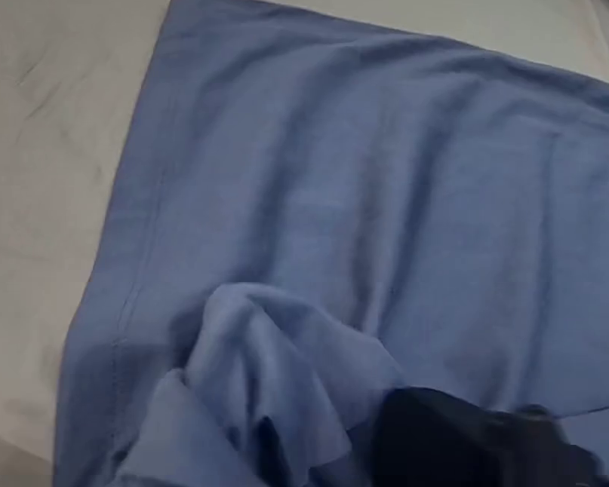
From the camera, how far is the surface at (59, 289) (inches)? 4.7 inches.
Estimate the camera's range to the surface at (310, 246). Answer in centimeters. 15.5 centimeters.
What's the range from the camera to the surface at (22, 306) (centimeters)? 11.2 centimeters.
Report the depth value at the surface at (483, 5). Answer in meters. 0.380 meters.
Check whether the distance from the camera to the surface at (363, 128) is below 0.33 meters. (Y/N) Y.
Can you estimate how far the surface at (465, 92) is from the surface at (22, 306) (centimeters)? 24.9 centimeters.
